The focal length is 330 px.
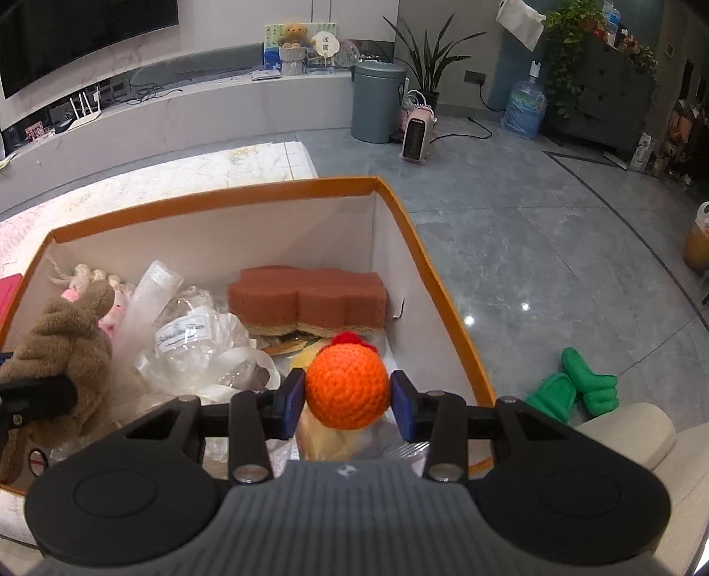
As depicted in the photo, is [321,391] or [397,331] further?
[397,331]

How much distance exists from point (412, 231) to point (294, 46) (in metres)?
1.689

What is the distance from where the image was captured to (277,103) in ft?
4.610

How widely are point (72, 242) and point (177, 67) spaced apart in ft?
5.836

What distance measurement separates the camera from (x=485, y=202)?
3.949ft

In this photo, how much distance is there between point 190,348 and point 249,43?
6.038ft

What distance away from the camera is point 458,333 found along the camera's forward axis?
14.9cm

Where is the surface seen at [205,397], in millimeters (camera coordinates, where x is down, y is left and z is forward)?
(51, 76, 158)

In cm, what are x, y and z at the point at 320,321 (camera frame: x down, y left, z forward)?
(1.5, 2.0, 22.7)

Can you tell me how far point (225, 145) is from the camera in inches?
57.25

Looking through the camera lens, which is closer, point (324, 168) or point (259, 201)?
point (259, 201)

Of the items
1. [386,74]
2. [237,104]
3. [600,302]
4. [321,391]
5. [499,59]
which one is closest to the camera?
[321,391]

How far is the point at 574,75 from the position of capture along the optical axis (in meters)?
1.460

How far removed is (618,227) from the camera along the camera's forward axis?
122.0cm

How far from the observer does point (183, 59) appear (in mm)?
1267

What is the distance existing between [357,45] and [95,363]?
197.7 cm

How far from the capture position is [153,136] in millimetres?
1316

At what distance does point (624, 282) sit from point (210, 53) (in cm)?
222.3

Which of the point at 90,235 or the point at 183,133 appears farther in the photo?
the point at 183,133

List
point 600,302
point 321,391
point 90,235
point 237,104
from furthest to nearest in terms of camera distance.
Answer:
point 237,104
point 600,302
point 90,235
point 321,391

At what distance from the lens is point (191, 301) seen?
8.06 inches

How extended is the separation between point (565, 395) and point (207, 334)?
74.4 cm

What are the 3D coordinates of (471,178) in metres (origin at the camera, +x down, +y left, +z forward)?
(-0.540, -0.537, 1.335)
